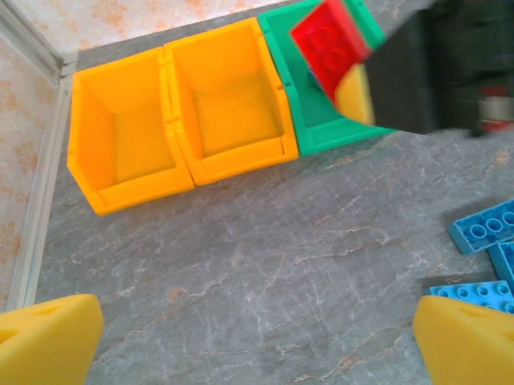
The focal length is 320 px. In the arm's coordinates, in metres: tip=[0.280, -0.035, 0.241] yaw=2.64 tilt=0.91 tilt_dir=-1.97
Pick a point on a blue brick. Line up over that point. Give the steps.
Blue brick: pixel (487, 228)
Where the gripper would land: (291, 336)
Error right in the image ≈ 0.186 m
Error up in the image ≈ 0.089 m
Image right, in the arm's axes = (cos(yaw), sin(yaw)) = (cos(2.64), sin(2.64)) = (-0.877, 0.481)
Image up, in the arm's axes = (-sin(yaw), cos(yaw)) = (-0.481, -0.877)
Move = error right * image right + error up * image up = 0.186 * (-0.877, 0.481) + 0.089 * (-0.481, -0.877) = (-0.206, 0.011) m
Goal = tip + move = (0.280, -0.035) + (-0.206, 0.011) = (0.074, -0.024) m
Distance to move = sqrt((-0.206)^2 + 0.011^2) = 0.206 m
Lined up to begin with (within 0.02 m)? 0.206 >= 0.02, so no
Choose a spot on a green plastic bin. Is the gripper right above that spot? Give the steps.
Green plastic bin: pixel (322, 130)
Where the gripper would land: (291, 336)
Error right in the image ≈ 0.045 m
Error up in the image ≈ 0.200 m
Image right, in the arm's axes = (cos(yaw), sin(yaw)) = (cos(2.64), sin(2.64)) = (-0.877, 0.481)
Image up, in the arm's axes = (-sin(yaw), cos(yaw)) = (-0.481, -0.877)
Move = error right * image right + error up * image up = 0.045 * (-0.877, 0.481) + 0.200 * (-0.481, -0.877) = (-0.136, -0.154) m
Goal = tip + move = (0.280, -0.035) + (-0.136, -0.154) = (0.144, -0.189) m
Distance to move = sqrt((-0.136)^2 + (-0.154)^2) = 0.205 m
Lined up (within 0.02 m)? 0.205 >= 0.02, so no
